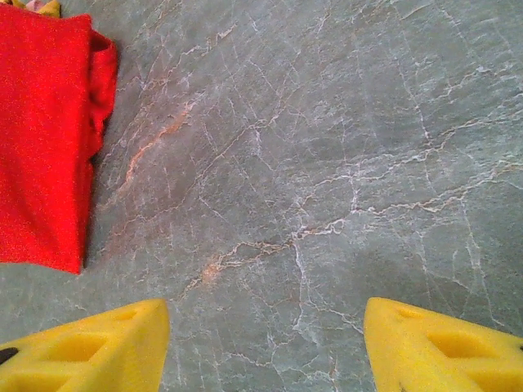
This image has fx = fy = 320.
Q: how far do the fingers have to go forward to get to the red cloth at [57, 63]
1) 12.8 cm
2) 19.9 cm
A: 2
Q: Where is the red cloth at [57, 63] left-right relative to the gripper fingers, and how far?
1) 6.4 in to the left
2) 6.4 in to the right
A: 1
